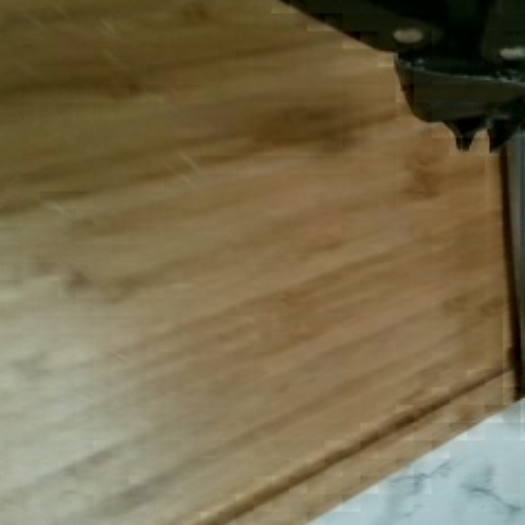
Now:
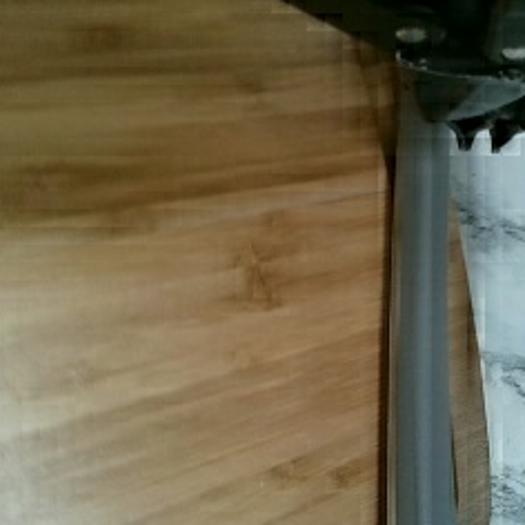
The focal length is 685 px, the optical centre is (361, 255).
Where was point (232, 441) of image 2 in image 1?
[417, 285]
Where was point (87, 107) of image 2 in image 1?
[310, 67]
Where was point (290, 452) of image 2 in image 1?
[453, 293]
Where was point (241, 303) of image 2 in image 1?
[413, 194]
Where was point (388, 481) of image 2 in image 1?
[518, 309]
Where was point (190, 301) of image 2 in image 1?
[383, 194]
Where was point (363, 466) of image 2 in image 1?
[499, 302]
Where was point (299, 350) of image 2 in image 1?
[451, 225]
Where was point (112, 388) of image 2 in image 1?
[345, 251]
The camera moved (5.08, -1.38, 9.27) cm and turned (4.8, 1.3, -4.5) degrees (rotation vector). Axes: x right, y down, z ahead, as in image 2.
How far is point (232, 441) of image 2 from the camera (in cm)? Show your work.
Same point in image 1: (417, 285)
Lens distortion: small
Without the rotation = (417, 285) rotated by (-4.8, -1.3, 4.5) degrees = (397, 346)
Parallax in x = 397 - 232 = 165 px
Pixels from centre = 397 - 361 = 36 px
Depth = (focal length * move right - pixels from centre * move ahead) / parallax = (685 * 5.08 - 36 * 9.27) / 165 = (3479.8 - 333.72) / 165 = 3146.08 / 165 = 19.1 cm
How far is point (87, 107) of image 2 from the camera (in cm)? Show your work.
Same point in image 1: (310, 67)
Lens distortion: small
Without the rotation = (310, 67) rotated by (-4.8, -1.3, 4.5) degrees = (308, 123)
Parallax in x = 308 - 87 = 221 px
Pixels from centre = 308 - 361 = -53 px
Depth = (focal length * move right - pixels from centre * move ahead) / parallax = (685 * 5.08 - (-53) * 9.27) / 221 = (3479.8 - (-491.31)) / 221 = 3971.11 / 221 = 18.0 cm
